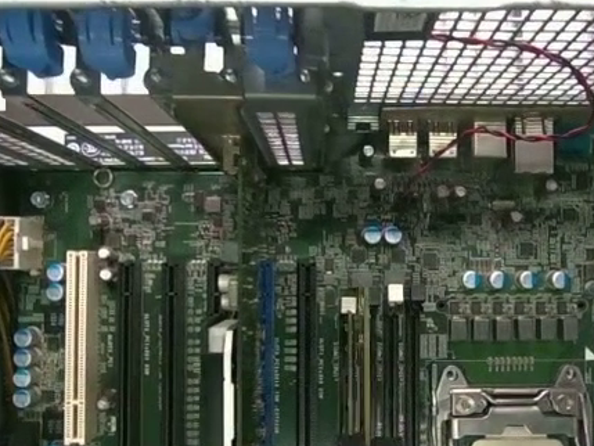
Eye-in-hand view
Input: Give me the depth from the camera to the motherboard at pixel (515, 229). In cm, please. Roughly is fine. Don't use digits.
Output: Twenty-five centimetres.
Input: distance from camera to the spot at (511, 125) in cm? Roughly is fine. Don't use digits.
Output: Twenty-three centimetres.
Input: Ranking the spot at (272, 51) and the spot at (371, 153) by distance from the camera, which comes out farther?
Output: The spot at (371, 153).
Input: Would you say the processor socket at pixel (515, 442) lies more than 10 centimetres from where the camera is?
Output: Yep.
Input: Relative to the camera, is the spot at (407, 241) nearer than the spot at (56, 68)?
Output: Nope.
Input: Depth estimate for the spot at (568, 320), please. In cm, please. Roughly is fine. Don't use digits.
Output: Twenty-four centimetres.
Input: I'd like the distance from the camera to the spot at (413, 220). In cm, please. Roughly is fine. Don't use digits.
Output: Twenty-six centimetres.
